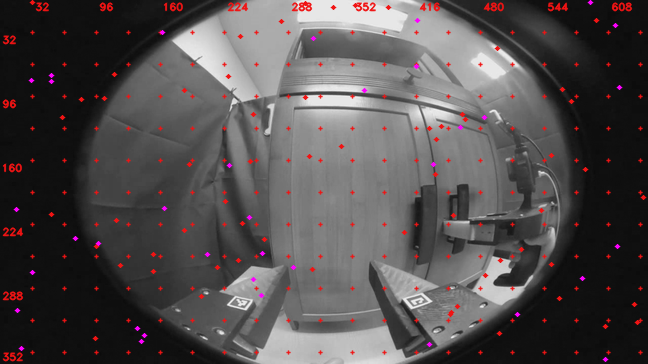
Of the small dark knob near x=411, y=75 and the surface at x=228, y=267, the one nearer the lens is the small dark knob near x=411, y=75.
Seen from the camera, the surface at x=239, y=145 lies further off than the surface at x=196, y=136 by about 22.9 centimetres.
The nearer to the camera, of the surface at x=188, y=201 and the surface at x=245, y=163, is the surface at x=188, y=201.
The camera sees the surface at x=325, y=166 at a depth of 19.0 centimetres.
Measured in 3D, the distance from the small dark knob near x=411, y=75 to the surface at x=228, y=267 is 117.7 centimetres.
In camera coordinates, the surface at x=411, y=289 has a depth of 7.6 centimetres.
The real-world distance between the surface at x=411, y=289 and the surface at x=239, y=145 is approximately 111.3 centimetres.
